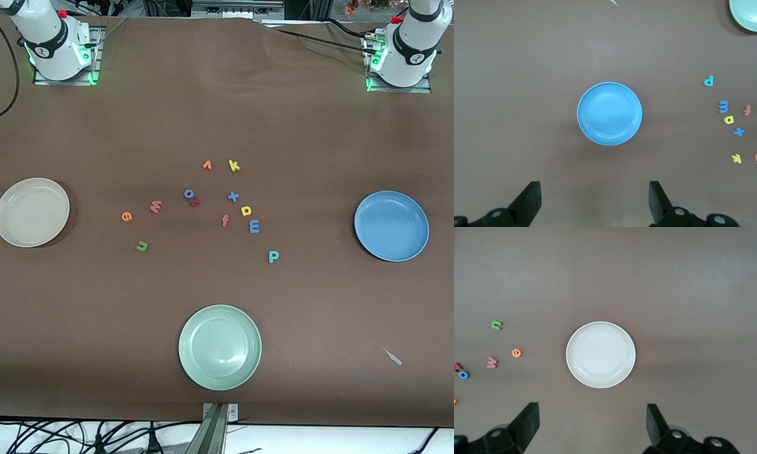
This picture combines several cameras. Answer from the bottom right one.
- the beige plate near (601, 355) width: 7.9 inches.
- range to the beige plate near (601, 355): 21.4 inches.
